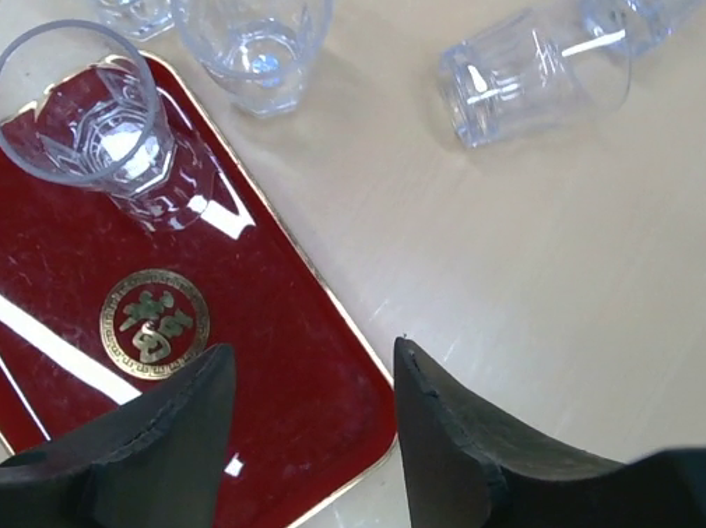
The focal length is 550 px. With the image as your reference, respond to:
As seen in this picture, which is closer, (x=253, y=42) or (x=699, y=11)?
(x=253, y=42)

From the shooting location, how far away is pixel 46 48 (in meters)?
0.23

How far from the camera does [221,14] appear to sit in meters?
0.29

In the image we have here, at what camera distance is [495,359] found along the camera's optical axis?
0.29m

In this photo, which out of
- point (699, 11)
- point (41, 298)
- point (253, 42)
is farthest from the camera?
point (699, 11)

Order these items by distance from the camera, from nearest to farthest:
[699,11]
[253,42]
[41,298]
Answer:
[41,298] < [253,42] < [699,11]

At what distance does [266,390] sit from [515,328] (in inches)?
5.23

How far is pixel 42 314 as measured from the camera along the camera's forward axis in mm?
269

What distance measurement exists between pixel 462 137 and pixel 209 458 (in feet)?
0.73

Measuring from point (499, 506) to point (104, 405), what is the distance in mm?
260

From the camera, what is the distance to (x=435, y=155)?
11.61 inches

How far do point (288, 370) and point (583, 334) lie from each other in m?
0.16

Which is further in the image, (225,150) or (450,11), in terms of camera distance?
(450,11)

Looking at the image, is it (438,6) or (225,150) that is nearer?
(225,150)

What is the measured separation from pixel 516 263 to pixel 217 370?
0.686ft

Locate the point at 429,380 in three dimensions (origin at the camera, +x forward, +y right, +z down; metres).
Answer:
(0.110, 0.015, 0.023)

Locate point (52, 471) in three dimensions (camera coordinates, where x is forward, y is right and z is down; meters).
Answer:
(0.064, -0.036, 0.025)

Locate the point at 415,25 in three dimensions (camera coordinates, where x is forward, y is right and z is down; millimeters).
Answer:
(299, 33, -127)

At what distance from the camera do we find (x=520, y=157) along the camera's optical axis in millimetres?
299

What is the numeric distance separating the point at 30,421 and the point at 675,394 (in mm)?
333

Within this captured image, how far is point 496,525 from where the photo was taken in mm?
56

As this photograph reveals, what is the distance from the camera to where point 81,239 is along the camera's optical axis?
273 millimetres

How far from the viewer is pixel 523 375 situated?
29.0 centimetres
